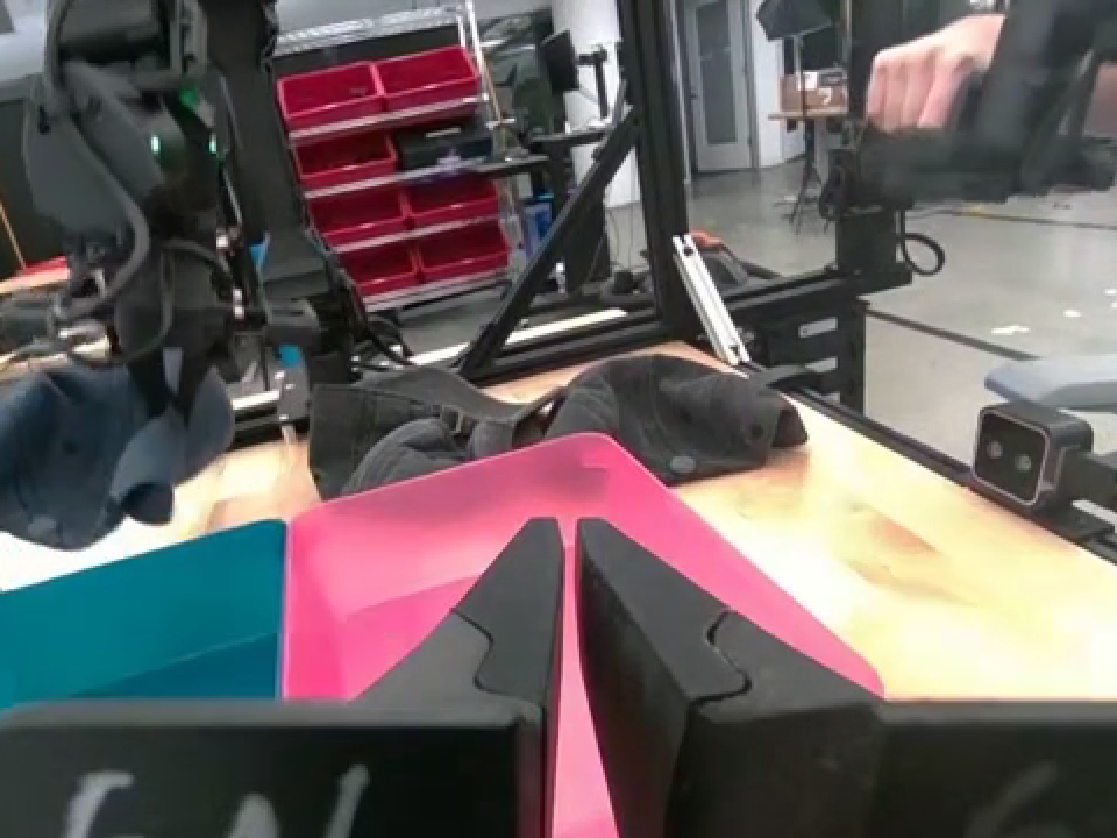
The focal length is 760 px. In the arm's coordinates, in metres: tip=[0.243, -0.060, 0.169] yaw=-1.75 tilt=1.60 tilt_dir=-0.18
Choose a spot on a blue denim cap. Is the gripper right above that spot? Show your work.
Blue denim cap: at (77, 455)
Spot straight below the gripper: below the picture
Error right in the picture ≈ -0.286 m
Error up in the picture ≈ 0.331 m
Picture right, in the arm's axes = (cos(yaw), sin(yaw)) = (cos(-1.75), sin(-1.75)) = (-0.178, -0.984)
Picture up, in the arm's axes = (-sin(yaw), cos(yaw)) = (0.984, -0.178)
Move = error right * picture right + error up * picture up = -0.286 * (-0.178, -0.984) + 0.331 * (0.984, -0.178) = (0.377, 0.223) m
New position = tip + move = (0.243, -0.060) + (0.377, 0.223) = (0.620, 0.163) m
Length of the move = sqrt(0.377^2 + 0.223^2) = 0.438 m
Lined up (within 0.02 m)? 0.438 >= 0.02, so no
